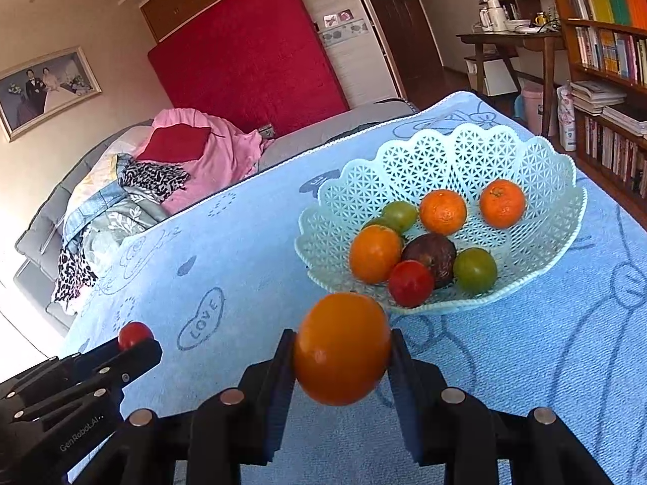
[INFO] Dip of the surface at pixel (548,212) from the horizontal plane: 46 degrees
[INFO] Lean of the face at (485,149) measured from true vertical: 36 degrees
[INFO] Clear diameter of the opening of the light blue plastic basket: 0.210 m
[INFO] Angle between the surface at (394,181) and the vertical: 45 degrees
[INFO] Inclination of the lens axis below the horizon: 35 degrees
